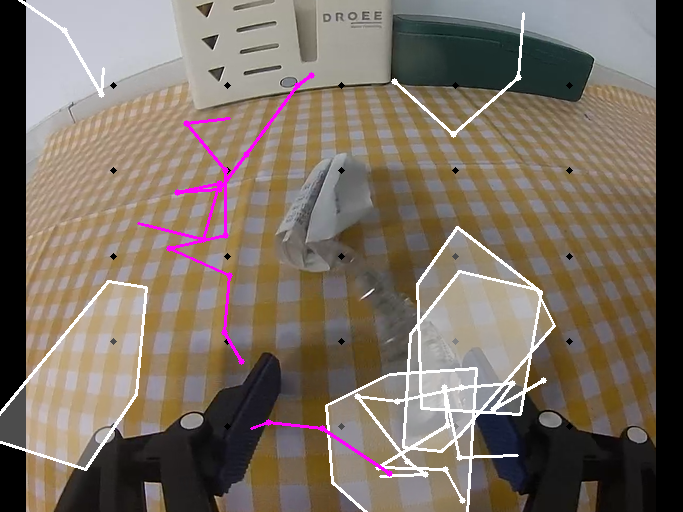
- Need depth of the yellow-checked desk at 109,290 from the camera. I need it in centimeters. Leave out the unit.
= 15.8
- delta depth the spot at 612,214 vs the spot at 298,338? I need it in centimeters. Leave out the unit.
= 3.9
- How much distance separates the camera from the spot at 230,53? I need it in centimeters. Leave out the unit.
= 25.8
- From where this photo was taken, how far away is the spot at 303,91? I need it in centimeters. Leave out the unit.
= 30.5
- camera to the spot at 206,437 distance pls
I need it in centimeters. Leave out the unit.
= 7.1
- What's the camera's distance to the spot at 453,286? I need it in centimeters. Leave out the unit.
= 14.5
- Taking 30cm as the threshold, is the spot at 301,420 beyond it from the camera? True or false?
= false
